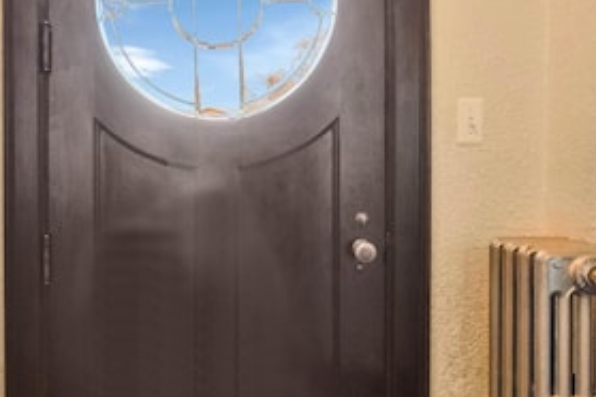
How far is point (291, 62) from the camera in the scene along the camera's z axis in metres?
1.93

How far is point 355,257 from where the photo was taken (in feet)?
6.43

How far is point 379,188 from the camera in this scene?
1.97 m

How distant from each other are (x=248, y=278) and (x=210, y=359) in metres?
0.25

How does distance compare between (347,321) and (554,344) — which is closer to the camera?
(554,344)

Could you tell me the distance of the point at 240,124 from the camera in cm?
190

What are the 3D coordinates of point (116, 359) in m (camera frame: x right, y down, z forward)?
(-0.50, 0.44, 1.91)

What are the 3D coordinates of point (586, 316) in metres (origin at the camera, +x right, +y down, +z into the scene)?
(0.59, 0.25, 1.61)

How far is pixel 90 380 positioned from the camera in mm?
1908

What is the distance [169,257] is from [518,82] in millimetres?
1048

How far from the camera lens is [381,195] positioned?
1968 millimetres

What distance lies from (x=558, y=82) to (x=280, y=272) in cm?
88

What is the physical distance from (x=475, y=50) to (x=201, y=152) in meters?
0.78

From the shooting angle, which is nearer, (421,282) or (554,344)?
(554,344)

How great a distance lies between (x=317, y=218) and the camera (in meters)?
1.95

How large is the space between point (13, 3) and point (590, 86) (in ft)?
4.81

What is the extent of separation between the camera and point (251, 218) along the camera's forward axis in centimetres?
193

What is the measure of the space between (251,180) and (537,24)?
2.87ft

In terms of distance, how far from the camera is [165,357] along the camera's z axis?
1931 millimetres

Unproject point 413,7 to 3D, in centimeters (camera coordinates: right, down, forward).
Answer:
(30, -51, 192)
